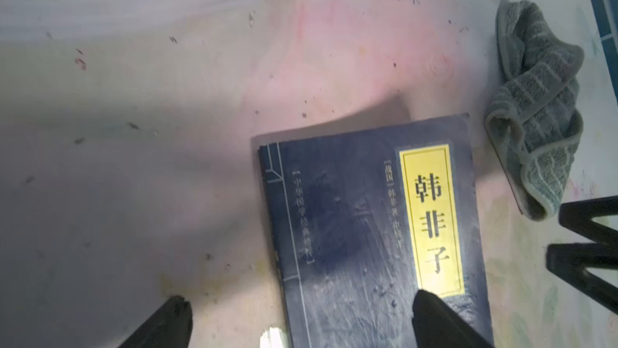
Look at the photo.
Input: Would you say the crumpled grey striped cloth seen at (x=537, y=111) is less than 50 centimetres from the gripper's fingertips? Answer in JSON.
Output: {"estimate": true}
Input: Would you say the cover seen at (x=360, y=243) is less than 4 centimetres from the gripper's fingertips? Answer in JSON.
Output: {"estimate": false}
